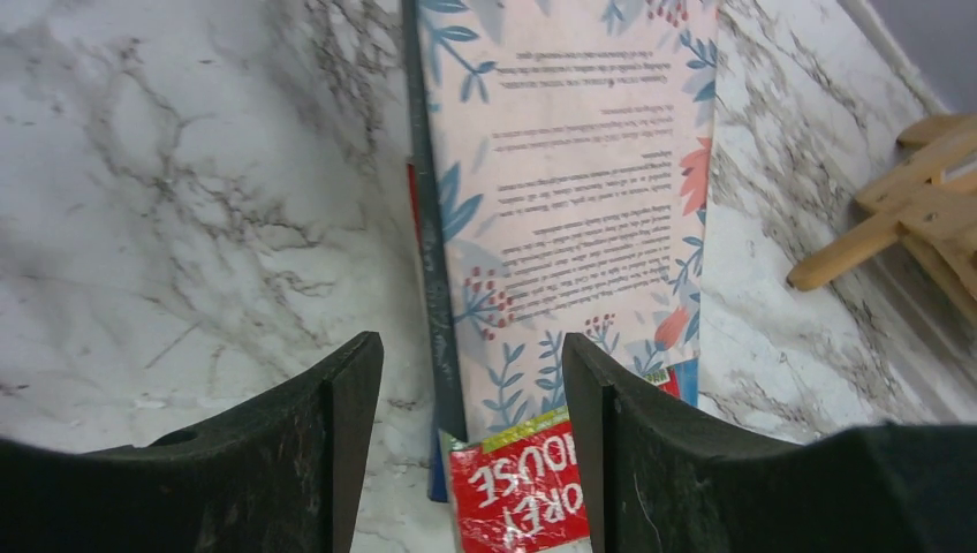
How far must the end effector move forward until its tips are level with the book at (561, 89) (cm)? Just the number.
8.8
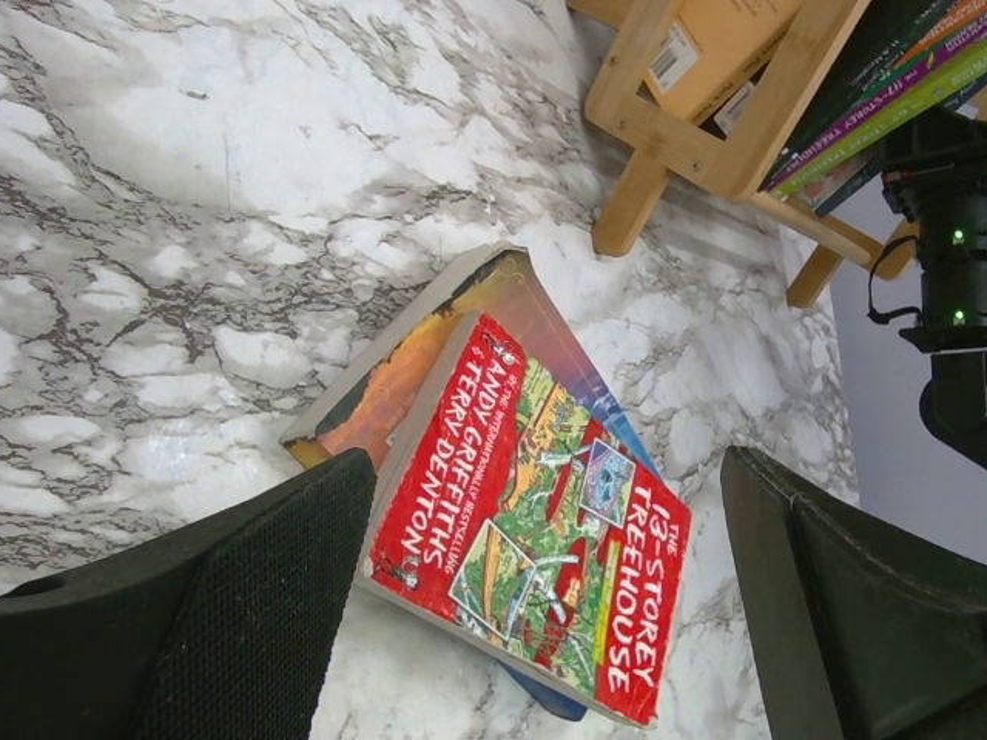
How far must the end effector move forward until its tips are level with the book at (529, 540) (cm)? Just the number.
6.0
